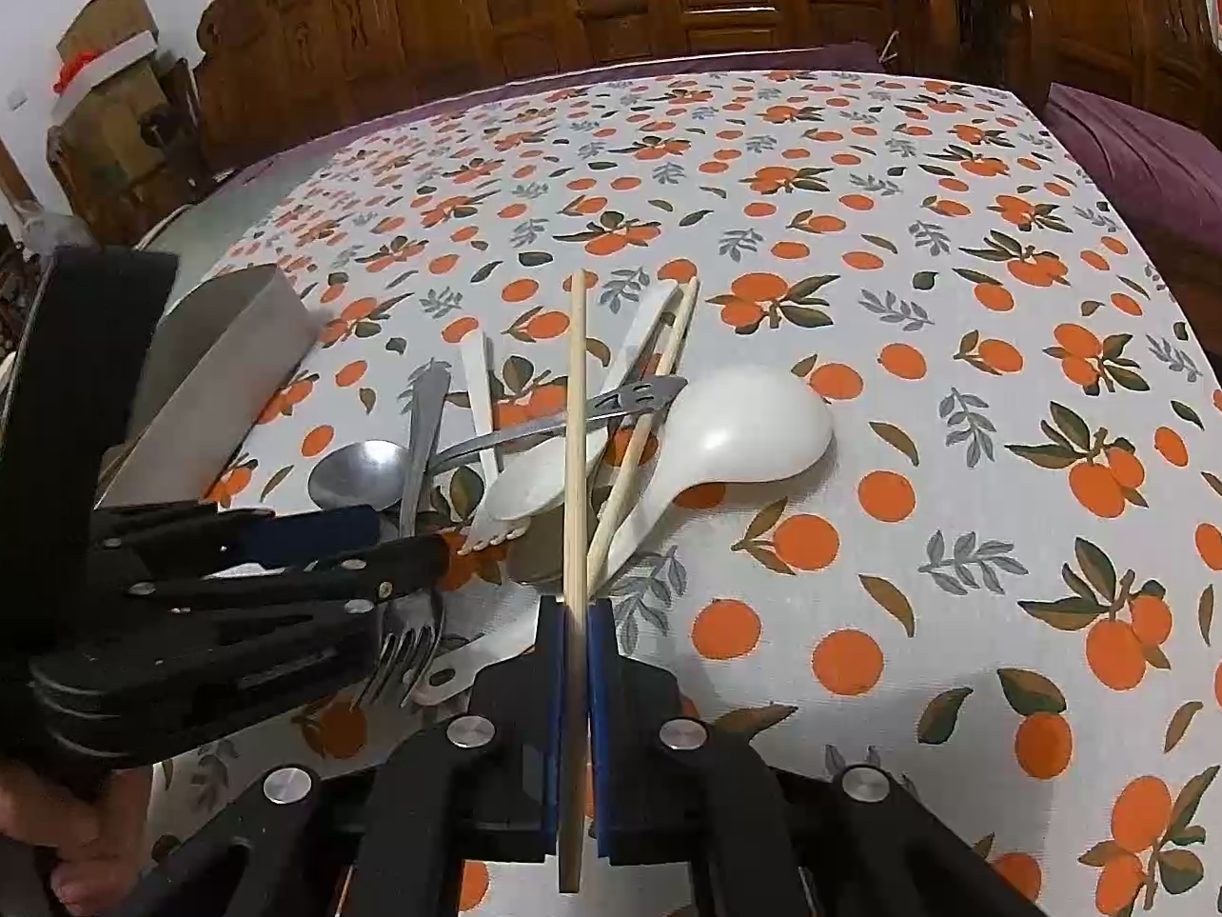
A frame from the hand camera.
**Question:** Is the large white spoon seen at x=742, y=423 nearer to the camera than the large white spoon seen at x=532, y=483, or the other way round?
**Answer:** The large white spoon seen at x=742, y=423

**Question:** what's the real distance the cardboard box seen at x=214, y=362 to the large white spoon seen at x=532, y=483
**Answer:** 0.209 m

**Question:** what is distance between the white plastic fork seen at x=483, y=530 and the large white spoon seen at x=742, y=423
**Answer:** 0.100 m

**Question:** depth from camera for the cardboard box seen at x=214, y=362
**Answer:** 0.277 m

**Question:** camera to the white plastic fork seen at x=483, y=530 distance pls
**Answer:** 0.213 m

